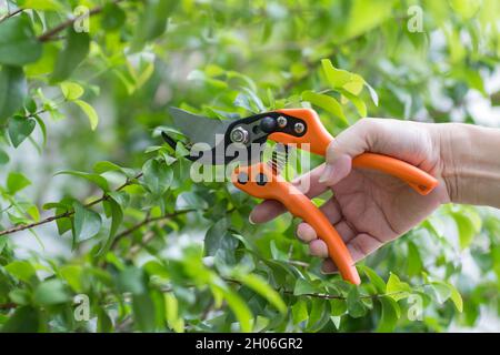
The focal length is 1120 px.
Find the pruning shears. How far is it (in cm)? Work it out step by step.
Pixel: (269, 176)
Opposite edges: (169, 110), (425, 194)
Span in pixels = sqrt((425 - 169)^2 + (194 - 110)^2) = 269 px
Real span ≈ 19.0 cm
Distance from the camera = focal length * real span / span in pixels = 1120 * 19.0 / 269 = 79.1 cm
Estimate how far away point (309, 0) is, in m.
1.14
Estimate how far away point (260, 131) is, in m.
0.79
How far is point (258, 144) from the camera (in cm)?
79.6
